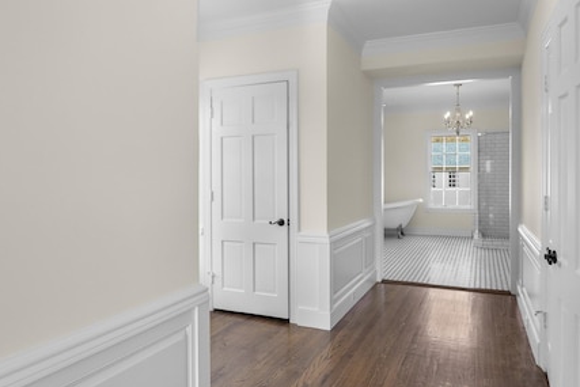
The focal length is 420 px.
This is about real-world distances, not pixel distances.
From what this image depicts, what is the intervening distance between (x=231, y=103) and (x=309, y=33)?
3.16 feet

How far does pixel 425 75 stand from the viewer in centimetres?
458

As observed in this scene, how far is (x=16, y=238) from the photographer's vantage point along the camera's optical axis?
1190 millimetres

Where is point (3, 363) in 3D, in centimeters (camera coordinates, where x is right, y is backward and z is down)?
(-74, -116, 44)

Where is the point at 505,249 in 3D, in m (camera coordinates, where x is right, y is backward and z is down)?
(3.63, -6.92, 0.92)

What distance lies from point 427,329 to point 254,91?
2533 millimetres

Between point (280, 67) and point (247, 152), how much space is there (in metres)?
0.82

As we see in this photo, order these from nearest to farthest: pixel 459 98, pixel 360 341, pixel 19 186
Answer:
1. pixel 19 186
2. pixel 360 341
3. pixel 459 98

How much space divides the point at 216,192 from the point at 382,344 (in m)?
1.97

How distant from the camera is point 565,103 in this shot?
6.31ft

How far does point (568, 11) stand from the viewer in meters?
1.79

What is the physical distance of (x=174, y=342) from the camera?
1.79 m

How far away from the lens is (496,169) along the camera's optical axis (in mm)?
8205

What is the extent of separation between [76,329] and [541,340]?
2.70 meters

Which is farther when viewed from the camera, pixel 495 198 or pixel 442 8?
pixel 495 198

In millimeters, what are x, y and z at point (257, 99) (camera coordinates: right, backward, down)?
(-290, -3770, -857)

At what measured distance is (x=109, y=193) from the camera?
1479 mm

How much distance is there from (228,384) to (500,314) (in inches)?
101

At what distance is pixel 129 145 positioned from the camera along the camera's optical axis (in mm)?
1548

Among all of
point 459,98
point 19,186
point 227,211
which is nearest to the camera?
point 19,186

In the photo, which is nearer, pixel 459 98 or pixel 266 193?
pixel 266 193

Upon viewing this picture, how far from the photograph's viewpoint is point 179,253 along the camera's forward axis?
1.81 meters
